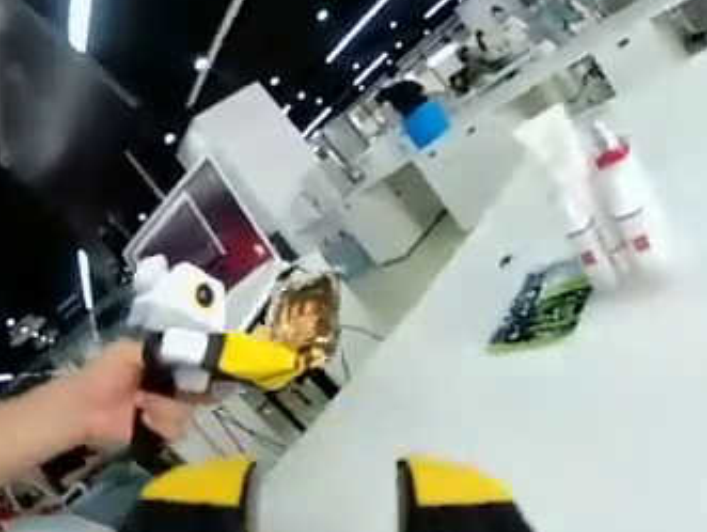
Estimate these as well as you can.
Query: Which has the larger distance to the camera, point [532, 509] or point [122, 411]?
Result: Depth comparison of point [532, 509] and point [122, 411]: the farther is point [122, 411].
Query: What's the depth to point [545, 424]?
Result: The distance from the camera to point [545, 424] is 32.7cm.
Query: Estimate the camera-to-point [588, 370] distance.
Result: From the viewpoint of this photo, point [588, 370] is 34.1cm away.
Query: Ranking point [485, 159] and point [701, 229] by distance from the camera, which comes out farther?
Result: Of the pair point [485, 159] and point [701, 229], the one farther out is point [485, 159].
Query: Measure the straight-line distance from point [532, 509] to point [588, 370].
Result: Measured point to point, point [532, 509] and point [588, 370] are 13.5cm apart.
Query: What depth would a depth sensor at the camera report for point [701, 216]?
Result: The camera is separated from point [701, 216] by 37.1cm.
